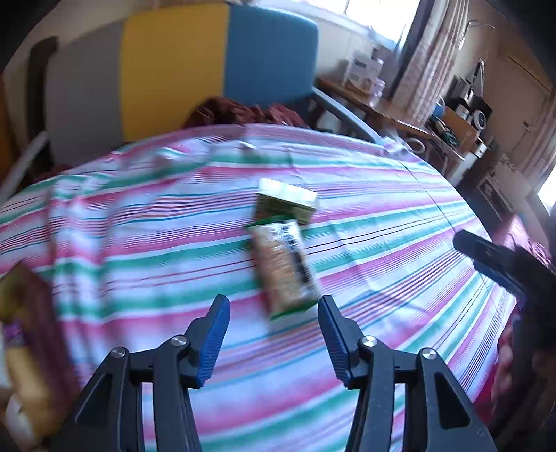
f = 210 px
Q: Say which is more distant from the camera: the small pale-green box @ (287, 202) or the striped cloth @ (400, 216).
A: The striped cloth
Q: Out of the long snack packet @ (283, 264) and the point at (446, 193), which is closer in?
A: The long snack packet @ (283, 264)
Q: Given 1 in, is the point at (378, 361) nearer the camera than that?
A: No
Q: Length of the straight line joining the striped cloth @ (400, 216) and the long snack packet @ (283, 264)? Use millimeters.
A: 253 mm
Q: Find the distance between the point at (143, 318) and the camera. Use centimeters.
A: 15.4 cm
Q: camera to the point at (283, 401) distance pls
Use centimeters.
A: 14.2 cm
